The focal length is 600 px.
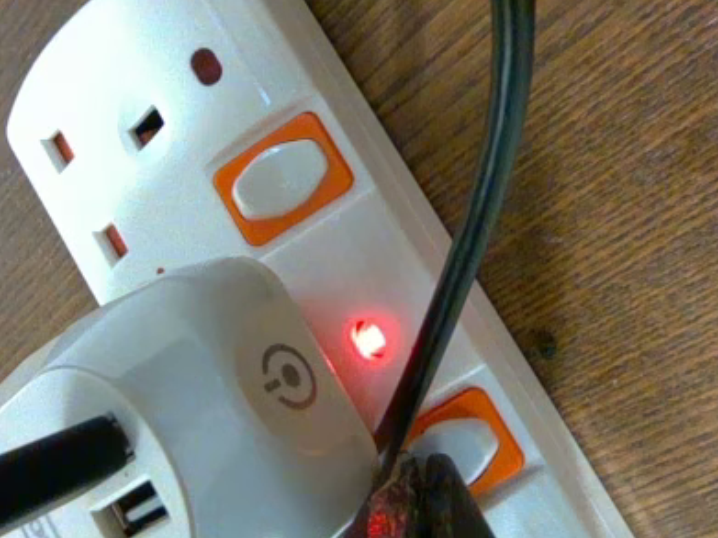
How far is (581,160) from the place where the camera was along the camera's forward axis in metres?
0.102

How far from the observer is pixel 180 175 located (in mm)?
112

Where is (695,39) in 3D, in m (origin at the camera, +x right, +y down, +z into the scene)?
(0.054, -0.037, 0.090)

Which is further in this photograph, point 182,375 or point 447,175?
point 447,175

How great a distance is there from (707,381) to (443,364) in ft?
0.153

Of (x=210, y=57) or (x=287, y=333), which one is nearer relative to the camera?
(x=287, y=333)

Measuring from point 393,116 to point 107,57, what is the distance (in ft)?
0.178

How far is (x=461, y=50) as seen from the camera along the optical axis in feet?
0.356

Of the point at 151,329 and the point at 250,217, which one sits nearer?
the point at 151,329

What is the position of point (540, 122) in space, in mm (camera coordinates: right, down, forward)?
(33, -27, 105)

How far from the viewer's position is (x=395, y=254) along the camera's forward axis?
0.098 metres

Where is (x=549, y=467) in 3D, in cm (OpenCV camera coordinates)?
(3.1, 3.2, 9.4)

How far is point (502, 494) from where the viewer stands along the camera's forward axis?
0.094 m

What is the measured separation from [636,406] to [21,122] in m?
0.135

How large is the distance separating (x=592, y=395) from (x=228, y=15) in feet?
0.310

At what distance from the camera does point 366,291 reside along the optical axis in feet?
0.327

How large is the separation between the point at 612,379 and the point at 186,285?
0.246 feet

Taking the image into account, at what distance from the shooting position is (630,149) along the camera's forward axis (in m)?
0.098

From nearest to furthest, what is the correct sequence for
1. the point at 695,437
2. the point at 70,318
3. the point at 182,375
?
the point at 182,375 → the point at 695,437 → the point at 70,318

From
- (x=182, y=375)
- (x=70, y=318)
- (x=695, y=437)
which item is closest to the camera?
(x=182, y=375)

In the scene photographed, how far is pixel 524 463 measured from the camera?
0.309ft

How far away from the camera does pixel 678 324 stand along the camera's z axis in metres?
0.098

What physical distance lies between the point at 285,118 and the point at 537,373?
0.217 feet
